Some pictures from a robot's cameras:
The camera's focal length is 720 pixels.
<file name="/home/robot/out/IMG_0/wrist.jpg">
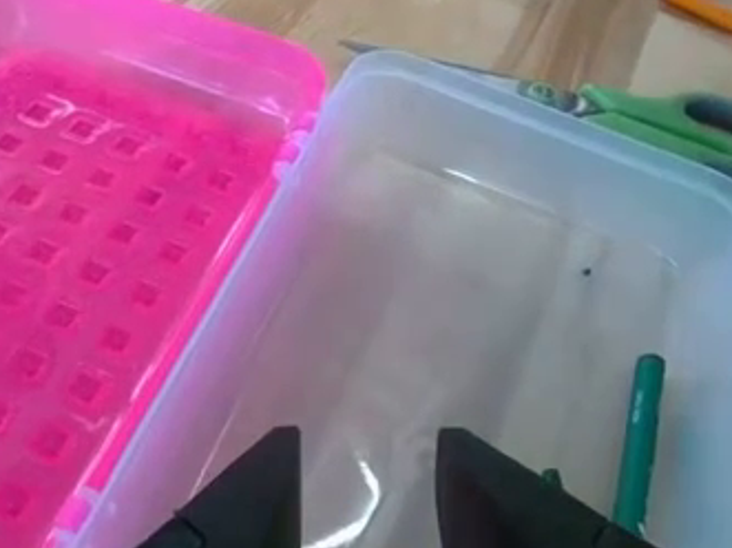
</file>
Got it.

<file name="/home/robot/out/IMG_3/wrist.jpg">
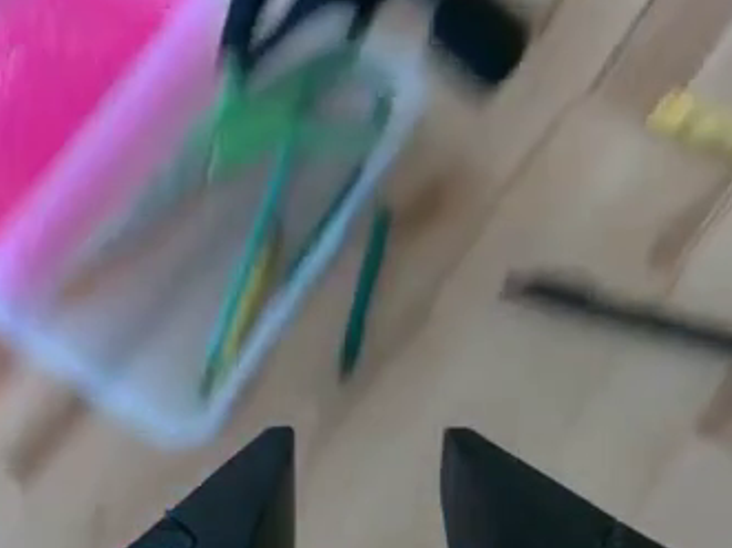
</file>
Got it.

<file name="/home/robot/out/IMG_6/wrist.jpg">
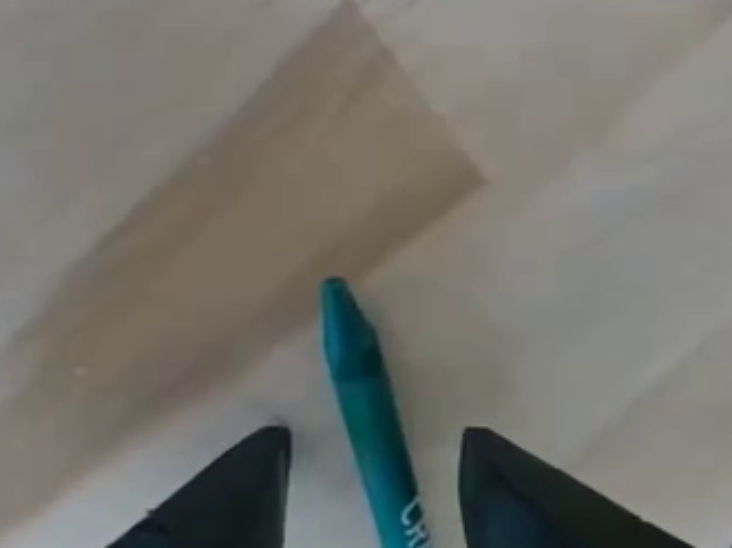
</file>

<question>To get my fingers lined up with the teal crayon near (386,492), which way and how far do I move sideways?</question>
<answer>Right 0.001 meters.</answer>
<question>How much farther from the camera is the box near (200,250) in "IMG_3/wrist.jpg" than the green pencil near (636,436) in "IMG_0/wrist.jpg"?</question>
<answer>0.154 meters.</answer>
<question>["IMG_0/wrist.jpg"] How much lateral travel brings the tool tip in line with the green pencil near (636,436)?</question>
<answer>Right 0.081 meters.</answer>
